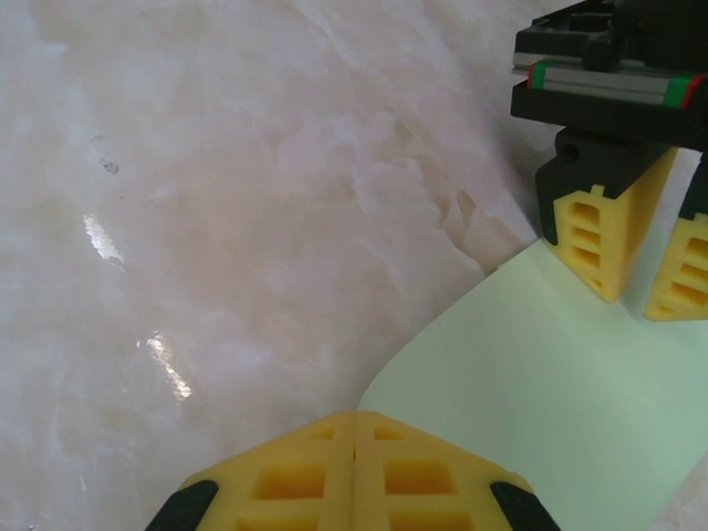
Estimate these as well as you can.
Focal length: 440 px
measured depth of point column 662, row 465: 15.2 centimetres
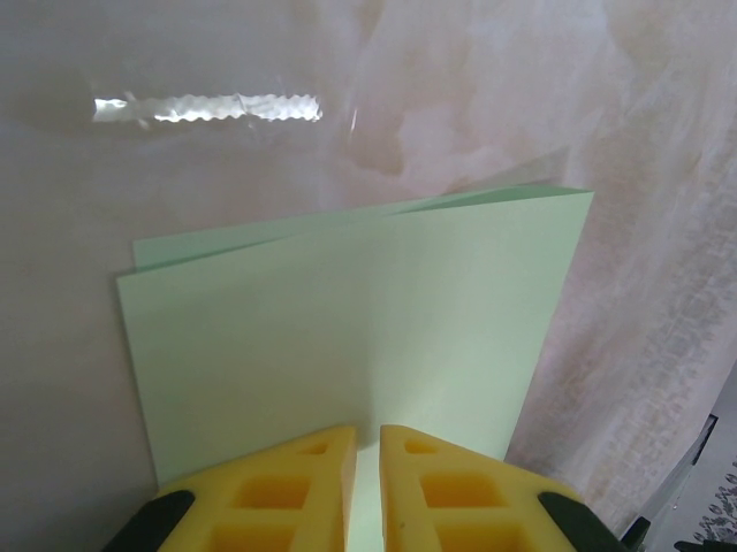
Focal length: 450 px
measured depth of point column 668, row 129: 13.9 centimetres
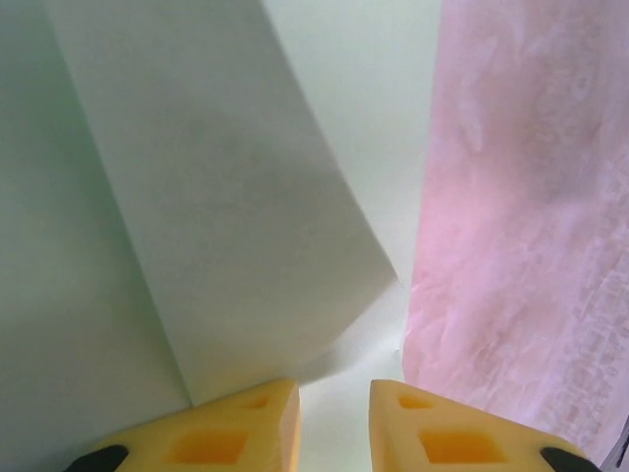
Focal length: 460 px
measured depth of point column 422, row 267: 11.2 centimetres
